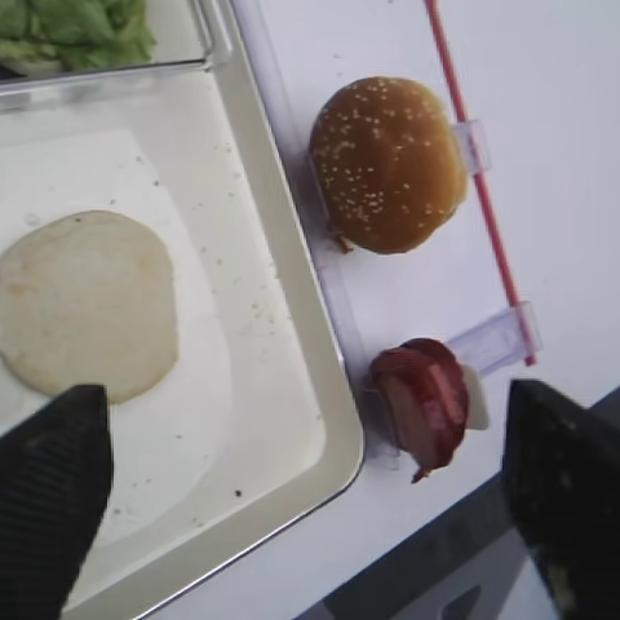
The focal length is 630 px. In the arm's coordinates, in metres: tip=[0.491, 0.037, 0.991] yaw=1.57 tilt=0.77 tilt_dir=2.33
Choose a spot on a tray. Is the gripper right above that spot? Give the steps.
Tray: at (181, 158)
Where the gripper would land: (45, 391)
Offset right in the picture ~ 0.061 m
Offset up in the picture ~ 0.118 m
Picture right, in the arm's axes = (cos(yaw), sin(yaw)) = (cos(1.57), sin(1.57)) = (0.001, 1.000)
Picture up, in the arm's axes = (-sin(yaw), cos(yaw)) = (-1.000, 0.001)
Move = offset right * picture right + offset up * picture up = 0.061 * (0.001, 1.000) + 0.118 * (-1.000, 0.001) = (-0.118, 0.061) m
Target = tip + move = (0.491, 0.037) + (-0.118, 0.061) = (0.373, 0.098) m
Distance to move = sqrt((-0.118)**2 + 0.061**2) = 0.133 m
Lined up (within 0.02 m)? 0.133 >= 0.02, so no
